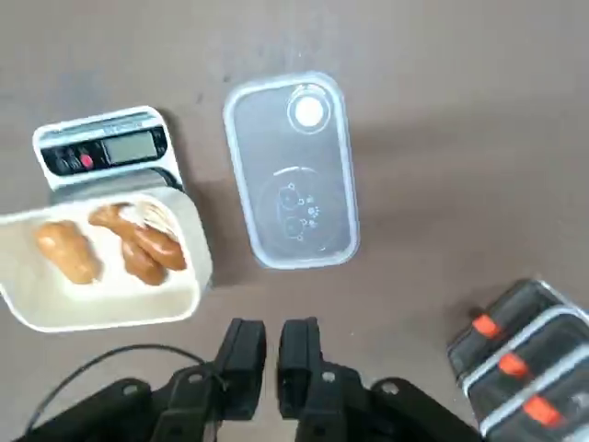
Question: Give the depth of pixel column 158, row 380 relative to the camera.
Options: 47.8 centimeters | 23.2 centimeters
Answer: 47.8 centimeters

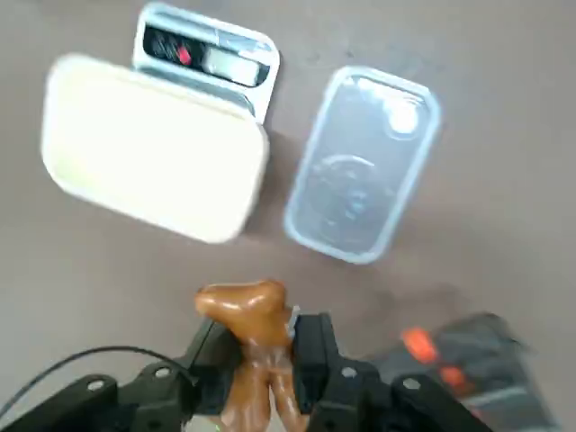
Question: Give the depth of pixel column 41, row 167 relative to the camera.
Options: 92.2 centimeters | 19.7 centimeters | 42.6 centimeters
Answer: 42.6 centimeters

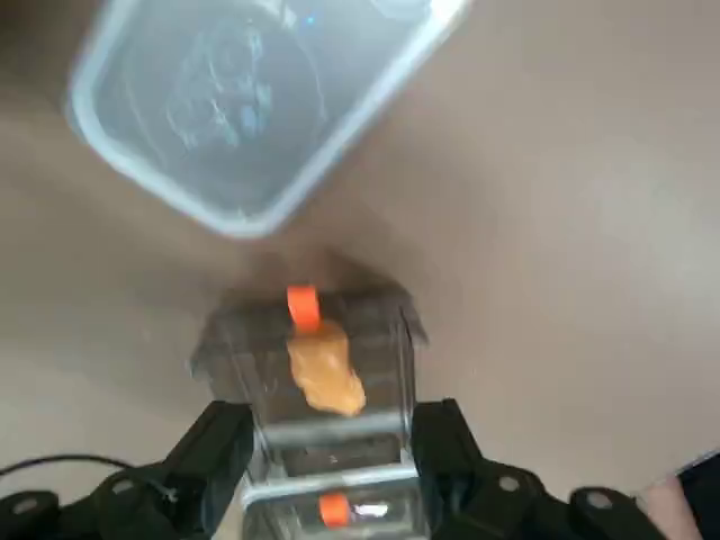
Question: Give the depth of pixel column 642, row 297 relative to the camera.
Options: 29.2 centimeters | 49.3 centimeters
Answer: 29.2 centimeters

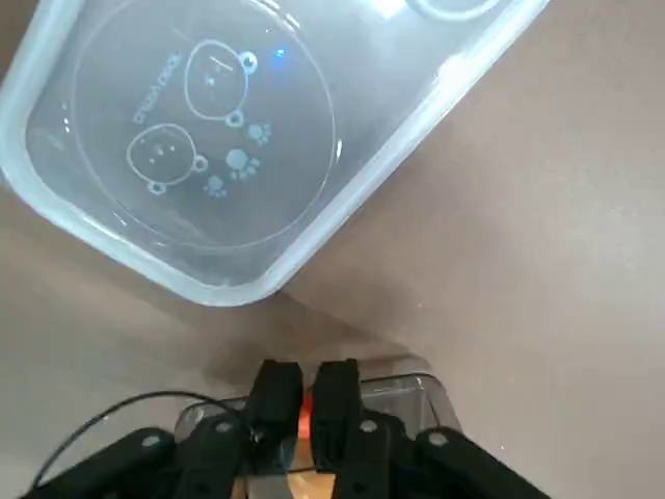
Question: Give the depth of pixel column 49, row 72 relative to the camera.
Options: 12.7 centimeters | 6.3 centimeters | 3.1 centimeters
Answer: 12.7 centimeters

